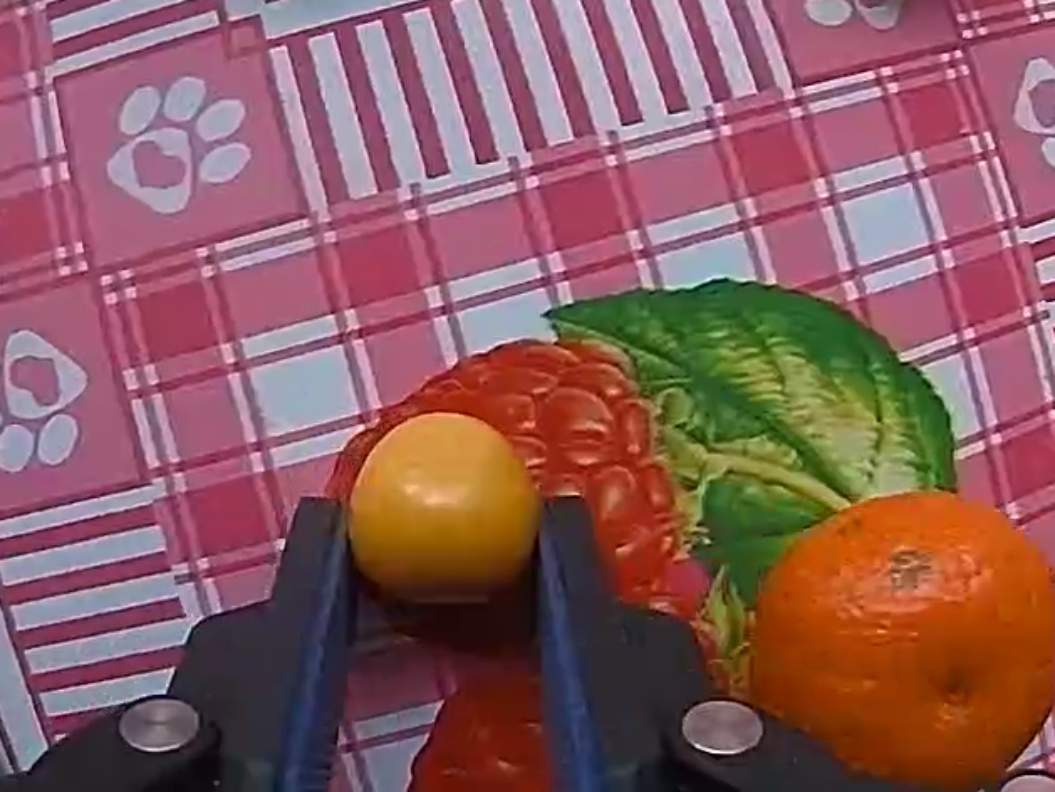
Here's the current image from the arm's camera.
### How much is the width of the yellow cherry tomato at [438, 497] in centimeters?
It measures about 2 cm.

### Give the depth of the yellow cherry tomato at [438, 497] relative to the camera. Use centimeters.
The yellow cherry tomato at [438, 497] sits about 11 cm away.

